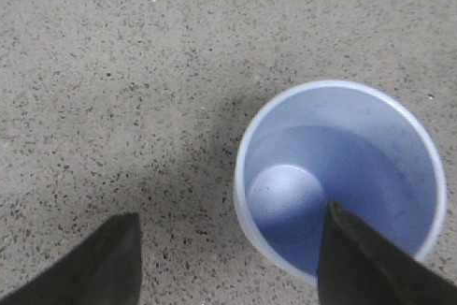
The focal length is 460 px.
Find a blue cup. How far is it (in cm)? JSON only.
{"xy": [333, 139], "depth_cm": 23.5}
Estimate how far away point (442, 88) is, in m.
0.298
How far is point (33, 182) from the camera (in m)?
0.265
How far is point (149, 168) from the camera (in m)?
0.272
